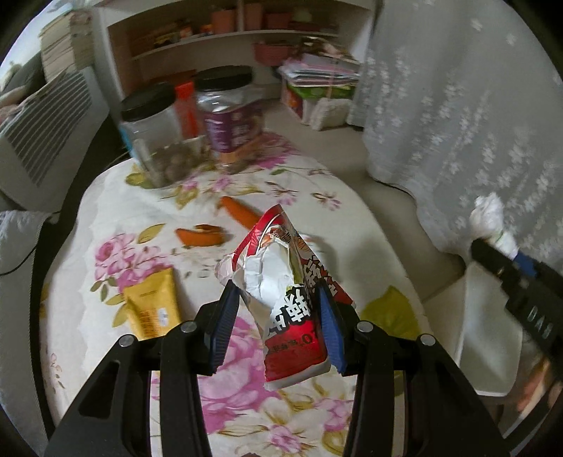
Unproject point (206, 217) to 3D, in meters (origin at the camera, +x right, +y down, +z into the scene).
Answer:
(-0.101, -0.022, 0.295)

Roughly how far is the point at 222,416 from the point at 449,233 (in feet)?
2.16

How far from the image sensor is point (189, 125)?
32.6 cm

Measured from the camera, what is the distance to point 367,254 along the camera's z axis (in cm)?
27.3

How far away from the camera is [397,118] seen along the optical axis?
0.49m

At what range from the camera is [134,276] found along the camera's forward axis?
247 mm

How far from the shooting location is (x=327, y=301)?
0.10 m

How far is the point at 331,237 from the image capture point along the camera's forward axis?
288 millimetres

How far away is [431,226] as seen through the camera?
0.54 meters

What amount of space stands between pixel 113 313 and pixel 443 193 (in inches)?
29.94

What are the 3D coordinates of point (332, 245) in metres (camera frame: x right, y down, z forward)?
(0.073, 0.017, 0.281)

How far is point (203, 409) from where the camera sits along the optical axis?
165 millimetres

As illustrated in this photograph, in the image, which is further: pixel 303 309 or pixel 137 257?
pixel 137 257

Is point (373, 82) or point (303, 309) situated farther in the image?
point (373, 82)

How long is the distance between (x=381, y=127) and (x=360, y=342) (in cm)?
70.1

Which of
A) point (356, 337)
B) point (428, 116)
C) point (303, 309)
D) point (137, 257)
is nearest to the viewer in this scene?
point (356, 337)

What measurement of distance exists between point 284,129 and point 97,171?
2.721 ft

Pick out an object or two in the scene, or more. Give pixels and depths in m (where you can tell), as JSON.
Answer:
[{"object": "lace curtain", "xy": [457, 122]}, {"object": "yellow pouch", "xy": [152, 306], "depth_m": 0.221}, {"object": "tissue wad", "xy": [489, 218]}, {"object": "floral tablecloth", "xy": [115, 196], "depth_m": 0.319}, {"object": "white appliance", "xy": [41, 130]}]
